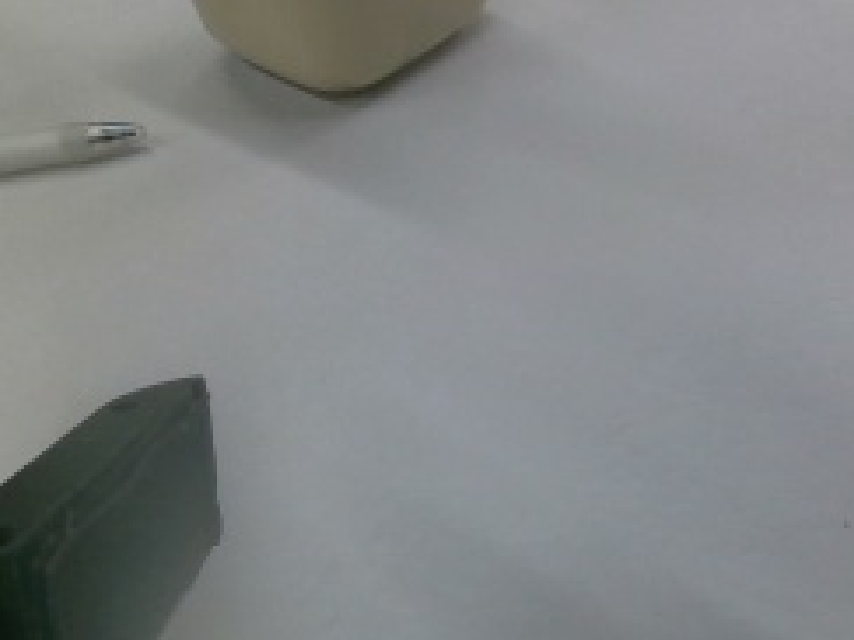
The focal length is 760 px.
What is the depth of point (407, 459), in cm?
15.4
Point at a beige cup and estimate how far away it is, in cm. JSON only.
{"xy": [334, 8], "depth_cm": 21.1}
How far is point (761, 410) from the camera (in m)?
0.154
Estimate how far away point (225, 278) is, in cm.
19.3
